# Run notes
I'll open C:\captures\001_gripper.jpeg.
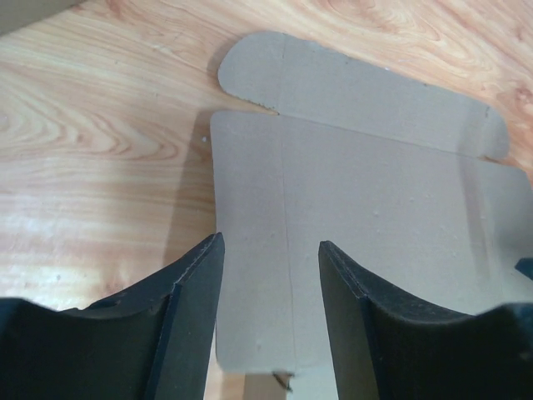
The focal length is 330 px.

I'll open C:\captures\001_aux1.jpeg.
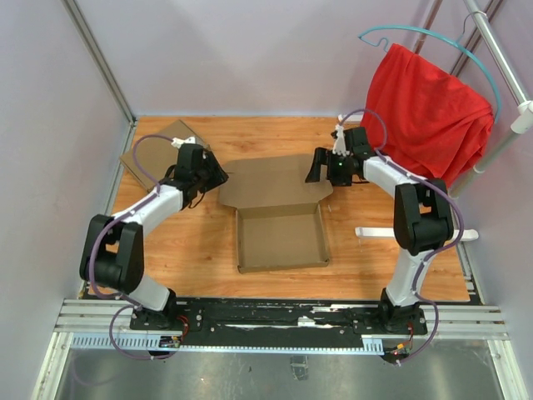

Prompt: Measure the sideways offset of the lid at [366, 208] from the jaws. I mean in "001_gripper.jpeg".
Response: The sideways correction needed to align the end effector with the lid at [366, 208] is 7.7cm right.

